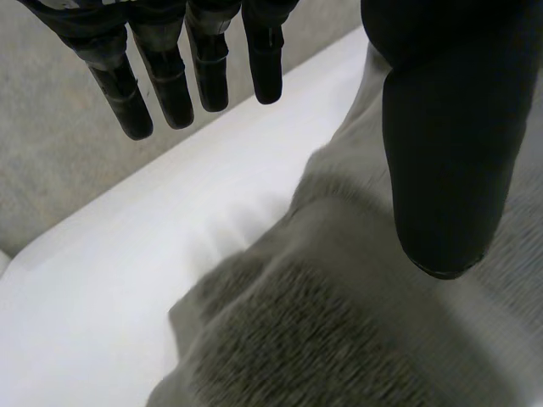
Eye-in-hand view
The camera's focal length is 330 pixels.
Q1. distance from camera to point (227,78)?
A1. 0.622 meters, roughly.

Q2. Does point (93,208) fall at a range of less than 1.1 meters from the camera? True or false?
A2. true

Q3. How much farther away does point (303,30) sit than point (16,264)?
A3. Around 0.128 meters deeper.

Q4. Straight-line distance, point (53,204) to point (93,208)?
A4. The distance is about 0.085 meters.

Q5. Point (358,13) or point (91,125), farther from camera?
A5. It's point (358,13).

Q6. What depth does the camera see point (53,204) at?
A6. I'd estimate 0.578 meters.

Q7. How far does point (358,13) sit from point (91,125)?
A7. Looks like 0.559 meters.

